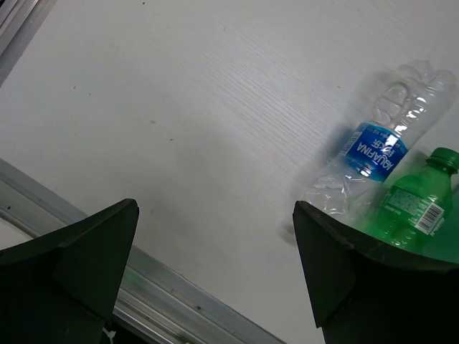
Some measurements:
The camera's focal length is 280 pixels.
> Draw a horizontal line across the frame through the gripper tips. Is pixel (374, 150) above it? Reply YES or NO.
YES.
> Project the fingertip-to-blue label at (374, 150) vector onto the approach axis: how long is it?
12.1 centimeters.
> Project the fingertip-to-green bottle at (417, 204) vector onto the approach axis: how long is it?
8.3 centimeters.
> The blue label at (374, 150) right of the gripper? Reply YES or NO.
YES.
